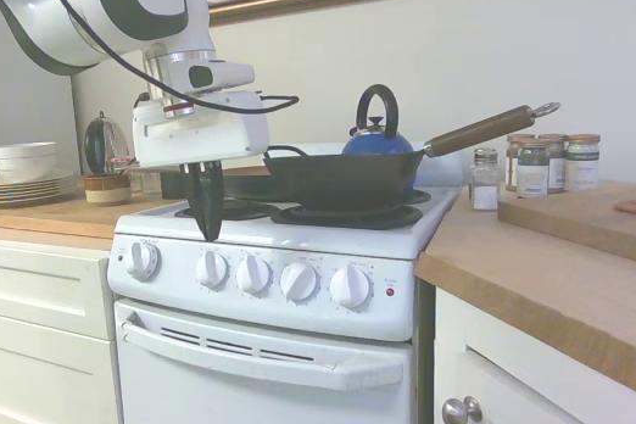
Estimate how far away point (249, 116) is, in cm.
51.7
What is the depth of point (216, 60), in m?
0.56
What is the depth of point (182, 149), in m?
0.58
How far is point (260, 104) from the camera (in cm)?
53.7
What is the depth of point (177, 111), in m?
0.55
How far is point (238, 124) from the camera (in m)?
0.51
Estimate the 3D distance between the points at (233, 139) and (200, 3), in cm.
16.2
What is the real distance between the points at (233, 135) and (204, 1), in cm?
16.3
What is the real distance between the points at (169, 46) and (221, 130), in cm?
10.7
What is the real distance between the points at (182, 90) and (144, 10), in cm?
10.1
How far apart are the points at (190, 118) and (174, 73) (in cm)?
5.7
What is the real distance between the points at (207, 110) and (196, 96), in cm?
2.1
